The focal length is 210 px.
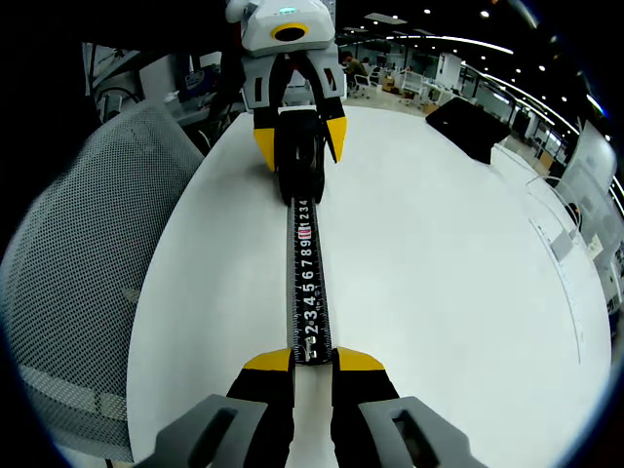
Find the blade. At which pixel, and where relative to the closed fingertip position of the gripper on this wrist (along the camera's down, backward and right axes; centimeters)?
(307,287), offset (-3.5, -1.5, -0.8)

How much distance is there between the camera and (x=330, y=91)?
15.6 centimetres

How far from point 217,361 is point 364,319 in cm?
10.7

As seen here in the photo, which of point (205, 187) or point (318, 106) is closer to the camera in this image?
point (318, 106)

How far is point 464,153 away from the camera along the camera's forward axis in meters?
0.34

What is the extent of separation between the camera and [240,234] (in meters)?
0.18

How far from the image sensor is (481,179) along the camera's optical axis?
0.27m

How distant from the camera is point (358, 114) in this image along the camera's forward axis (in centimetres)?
41.9

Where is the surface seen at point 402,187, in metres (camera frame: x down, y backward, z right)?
(-0.074, -0.230, 0.109)

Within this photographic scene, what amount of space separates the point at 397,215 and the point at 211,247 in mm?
185

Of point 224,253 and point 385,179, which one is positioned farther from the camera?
point 385,179

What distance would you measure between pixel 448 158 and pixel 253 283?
1.298ft

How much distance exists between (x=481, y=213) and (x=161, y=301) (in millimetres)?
381

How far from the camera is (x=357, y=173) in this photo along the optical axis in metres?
0.24

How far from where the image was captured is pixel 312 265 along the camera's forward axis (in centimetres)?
15.2

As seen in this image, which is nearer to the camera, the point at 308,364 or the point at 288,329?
the point at 308,364

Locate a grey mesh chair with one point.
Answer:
(89,283)

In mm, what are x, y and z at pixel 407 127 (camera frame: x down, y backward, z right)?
(-284, -391, 220)

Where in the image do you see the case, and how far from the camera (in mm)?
[297,152], 175 mm

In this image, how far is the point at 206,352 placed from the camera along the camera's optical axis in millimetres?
118
